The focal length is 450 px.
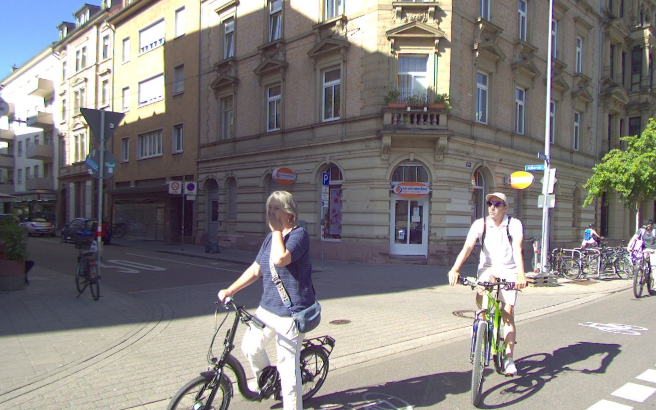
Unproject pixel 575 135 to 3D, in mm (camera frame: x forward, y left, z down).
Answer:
(22702, -12573, -3386)

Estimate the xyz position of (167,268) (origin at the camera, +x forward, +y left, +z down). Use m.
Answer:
(14.34, 5.14, 1.96)

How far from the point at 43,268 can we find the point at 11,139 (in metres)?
43.8

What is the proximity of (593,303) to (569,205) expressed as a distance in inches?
570

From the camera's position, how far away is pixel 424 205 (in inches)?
646

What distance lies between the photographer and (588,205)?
23614 millimetres

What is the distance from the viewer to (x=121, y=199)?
31551 mm

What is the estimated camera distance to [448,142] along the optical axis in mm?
15943

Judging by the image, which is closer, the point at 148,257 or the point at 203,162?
the point at 148,257

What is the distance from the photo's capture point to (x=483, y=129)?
17.5 meters

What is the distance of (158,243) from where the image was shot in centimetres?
2501

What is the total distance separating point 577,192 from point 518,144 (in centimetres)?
710

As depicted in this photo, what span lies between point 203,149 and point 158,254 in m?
6.58

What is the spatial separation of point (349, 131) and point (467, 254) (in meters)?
13.3

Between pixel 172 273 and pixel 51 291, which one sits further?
pixel 172 273

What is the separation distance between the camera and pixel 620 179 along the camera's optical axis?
21.0 m

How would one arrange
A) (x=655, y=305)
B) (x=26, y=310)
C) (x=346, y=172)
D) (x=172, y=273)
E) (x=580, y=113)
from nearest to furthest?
(x=26, y=310) → (x=655, y=305) → (x=172, y=273) → (x=346, y=172) → (x=580, y=113)

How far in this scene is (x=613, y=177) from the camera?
65.6 feet

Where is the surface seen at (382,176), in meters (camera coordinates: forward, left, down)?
(16.19, -1.96, -0.99)

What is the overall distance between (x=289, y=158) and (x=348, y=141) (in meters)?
3.34

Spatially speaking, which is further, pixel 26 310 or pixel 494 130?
pixel 494 130

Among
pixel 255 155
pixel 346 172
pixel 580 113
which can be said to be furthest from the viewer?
pixel 580 113

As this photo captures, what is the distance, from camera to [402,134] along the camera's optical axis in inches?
610
